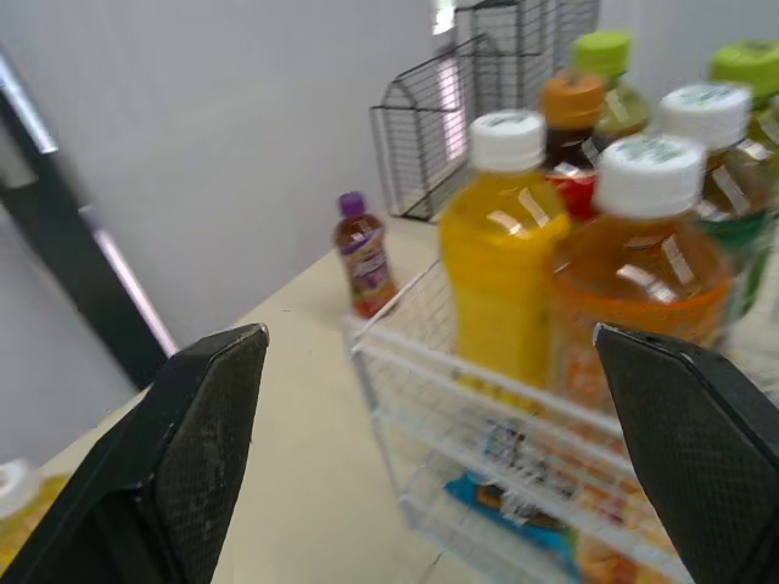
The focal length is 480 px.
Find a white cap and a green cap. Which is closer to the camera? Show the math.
White cap: pixel (509, 136), depth ≈ 18.4 cm
Green cap: pixel (601, 54), depth ≈ 25.6 cm
Compare the depths: 18.4 < 25.6
Closer: white cap
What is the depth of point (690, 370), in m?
0.073
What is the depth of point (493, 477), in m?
0.239
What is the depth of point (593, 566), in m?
0.280
